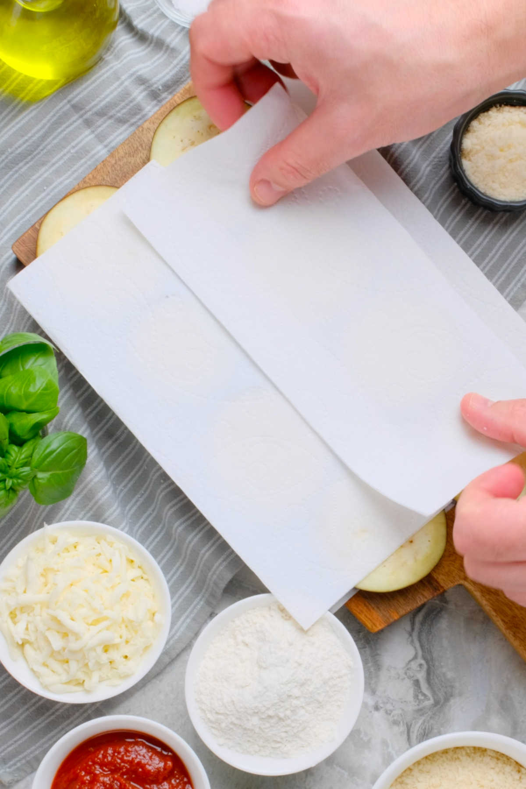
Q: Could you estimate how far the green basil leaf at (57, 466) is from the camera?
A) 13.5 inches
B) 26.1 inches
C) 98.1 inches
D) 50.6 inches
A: B) 26.1 inches
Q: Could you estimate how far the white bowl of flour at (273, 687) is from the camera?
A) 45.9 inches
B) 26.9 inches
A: B) 26.9 inches
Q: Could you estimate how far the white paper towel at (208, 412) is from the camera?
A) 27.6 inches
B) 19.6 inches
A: A) 27.6 inches
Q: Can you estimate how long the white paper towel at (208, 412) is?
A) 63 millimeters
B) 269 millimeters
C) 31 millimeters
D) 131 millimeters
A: B) 269 millimeters
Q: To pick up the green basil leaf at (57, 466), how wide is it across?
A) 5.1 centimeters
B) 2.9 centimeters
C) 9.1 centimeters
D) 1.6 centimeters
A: B) 2.9 centimeters
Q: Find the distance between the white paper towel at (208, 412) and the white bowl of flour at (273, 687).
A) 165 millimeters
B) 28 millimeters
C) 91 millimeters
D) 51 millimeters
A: A) 165 millimeters
